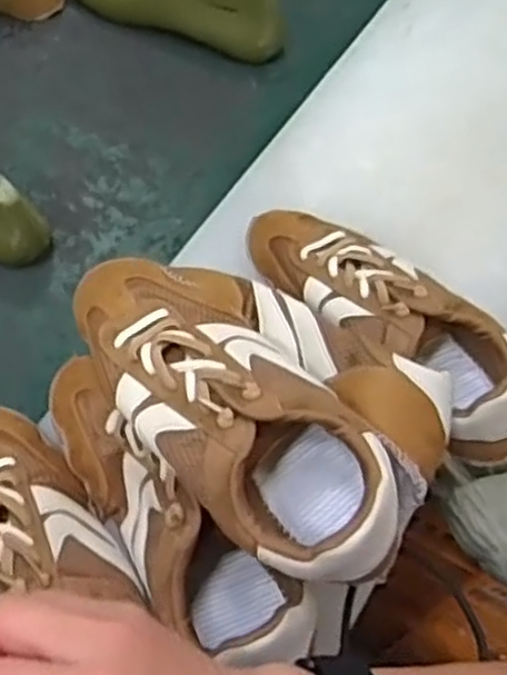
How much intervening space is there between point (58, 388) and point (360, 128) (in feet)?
1.174

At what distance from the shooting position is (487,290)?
63.5 cm

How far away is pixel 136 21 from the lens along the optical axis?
801 mm

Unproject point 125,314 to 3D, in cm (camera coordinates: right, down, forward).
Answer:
(-7.5, -1.4, 47.0)

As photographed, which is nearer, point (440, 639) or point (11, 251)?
point (11, 251)

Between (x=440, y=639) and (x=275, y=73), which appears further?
(x=440, y=639)

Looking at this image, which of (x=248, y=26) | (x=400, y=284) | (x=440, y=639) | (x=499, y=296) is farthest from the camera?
(x=440, y=639)

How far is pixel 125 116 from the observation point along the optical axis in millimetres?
767

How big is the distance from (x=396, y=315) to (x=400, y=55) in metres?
0.335

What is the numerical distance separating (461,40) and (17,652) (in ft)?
2.172

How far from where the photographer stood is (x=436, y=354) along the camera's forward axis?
0.590 m

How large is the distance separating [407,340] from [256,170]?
0.713ft

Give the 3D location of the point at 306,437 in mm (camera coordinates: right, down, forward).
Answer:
(30, 57, 475)

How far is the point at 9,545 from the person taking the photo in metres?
0.464

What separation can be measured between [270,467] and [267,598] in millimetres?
92

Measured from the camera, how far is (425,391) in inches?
18.44

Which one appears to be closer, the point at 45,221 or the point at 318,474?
the point at 318,474

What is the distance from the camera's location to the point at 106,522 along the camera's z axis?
52.4 centimetres

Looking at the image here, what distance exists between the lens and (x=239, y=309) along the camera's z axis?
0.513m

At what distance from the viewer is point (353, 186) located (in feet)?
2.229

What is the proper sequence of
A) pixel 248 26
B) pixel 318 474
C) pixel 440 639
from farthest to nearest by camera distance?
pixel 440 639 → pixel 248 26 → pixel 318 474

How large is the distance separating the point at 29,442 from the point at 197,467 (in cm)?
14.9

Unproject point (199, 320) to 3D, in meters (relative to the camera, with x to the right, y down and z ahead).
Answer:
(-0.032, -0.010, 0.476)
